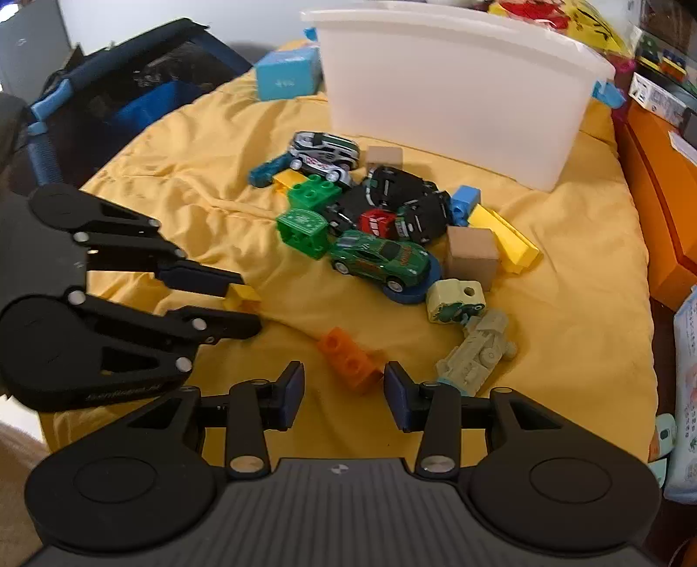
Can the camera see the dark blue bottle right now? no
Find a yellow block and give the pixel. column 242, row 299
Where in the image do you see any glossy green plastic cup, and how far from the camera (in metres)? No glossy green plastic cup in view, so I can't say.
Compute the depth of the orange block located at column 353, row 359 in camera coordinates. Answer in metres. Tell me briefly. Roughly 0.160 meters from the viewpoint.
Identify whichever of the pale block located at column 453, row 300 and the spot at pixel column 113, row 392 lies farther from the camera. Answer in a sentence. The pale block located at column 453, row 300 is further.
